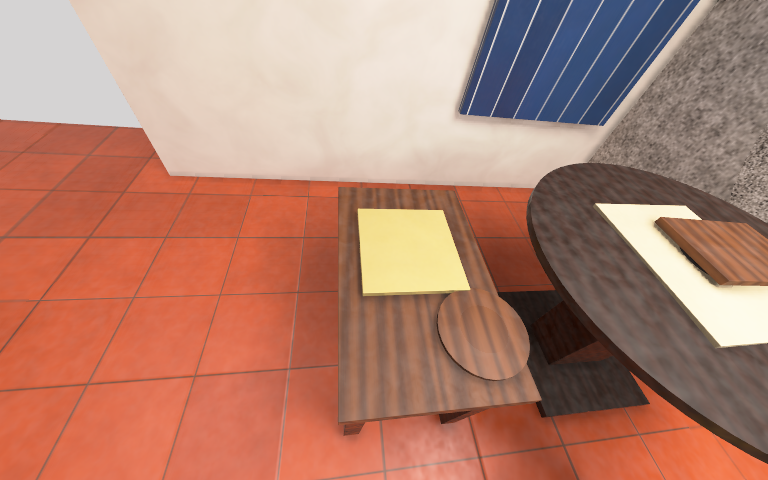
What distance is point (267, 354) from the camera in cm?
121.1

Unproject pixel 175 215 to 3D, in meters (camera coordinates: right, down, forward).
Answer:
(-1.274, -0.150, 1.649)

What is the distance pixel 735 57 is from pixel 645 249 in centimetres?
142.5

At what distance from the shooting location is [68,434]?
960mm

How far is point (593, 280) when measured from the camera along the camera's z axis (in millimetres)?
750

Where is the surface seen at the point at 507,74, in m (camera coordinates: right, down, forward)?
(0.702, -0.940, 1.533)

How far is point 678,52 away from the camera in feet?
5.15

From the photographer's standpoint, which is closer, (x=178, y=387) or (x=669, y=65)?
(x=178, y=387)

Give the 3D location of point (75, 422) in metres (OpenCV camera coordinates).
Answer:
(-1.124, 0.665, 0.983)

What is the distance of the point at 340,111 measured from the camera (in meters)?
1.65

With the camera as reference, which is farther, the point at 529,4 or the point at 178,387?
the point at 529,4

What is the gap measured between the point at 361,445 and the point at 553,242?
1.02 m

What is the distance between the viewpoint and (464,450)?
3.528 feet

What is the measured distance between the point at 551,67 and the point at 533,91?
13.6cm

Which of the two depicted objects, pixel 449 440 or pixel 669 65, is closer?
pixel 449 440

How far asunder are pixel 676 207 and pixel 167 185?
2671 millimetres

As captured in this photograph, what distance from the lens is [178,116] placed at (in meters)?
1.57

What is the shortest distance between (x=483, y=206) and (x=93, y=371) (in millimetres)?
2317

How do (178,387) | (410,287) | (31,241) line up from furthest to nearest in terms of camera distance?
(31,241)
(178,387)
(410,287)

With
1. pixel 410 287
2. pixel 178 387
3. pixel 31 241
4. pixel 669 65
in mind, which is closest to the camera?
pixel 410 287

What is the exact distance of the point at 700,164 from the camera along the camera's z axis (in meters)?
1.47

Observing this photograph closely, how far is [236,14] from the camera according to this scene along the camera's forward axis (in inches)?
49.58

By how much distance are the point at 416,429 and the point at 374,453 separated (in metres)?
0.19
